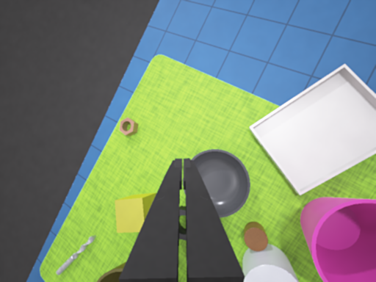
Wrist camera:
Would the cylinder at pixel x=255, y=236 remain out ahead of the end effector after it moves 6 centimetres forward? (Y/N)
N
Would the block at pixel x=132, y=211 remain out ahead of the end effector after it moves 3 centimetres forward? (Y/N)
Y
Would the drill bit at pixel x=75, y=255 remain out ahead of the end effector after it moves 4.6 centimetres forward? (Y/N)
Y
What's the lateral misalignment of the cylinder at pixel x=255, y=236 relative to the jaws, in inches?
About 3.3 inches to the right.
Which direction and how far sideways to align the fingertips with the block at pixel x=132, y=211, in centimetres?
6.9 centimetres to the left to line up with the block at pixel x=132, y=211.
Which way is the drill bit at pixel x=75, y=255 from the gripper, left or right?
Hmm, left.
